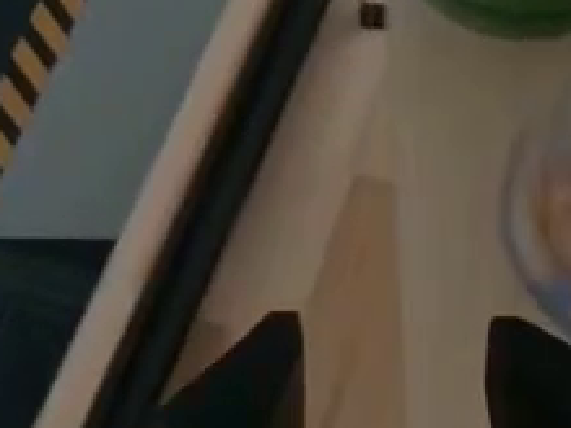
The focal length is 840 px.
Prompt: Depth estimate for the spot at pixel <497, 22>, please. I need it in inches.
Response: That's 7.5 inches.

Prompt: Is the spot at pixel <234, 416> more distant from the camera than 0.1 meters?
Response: No

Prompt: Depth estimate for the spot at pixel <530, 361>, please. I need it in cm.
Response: Around 9.0 centimeters.

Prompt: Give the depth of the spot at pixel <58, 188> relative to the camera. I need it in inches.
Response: About 49.0 inches from the camera.

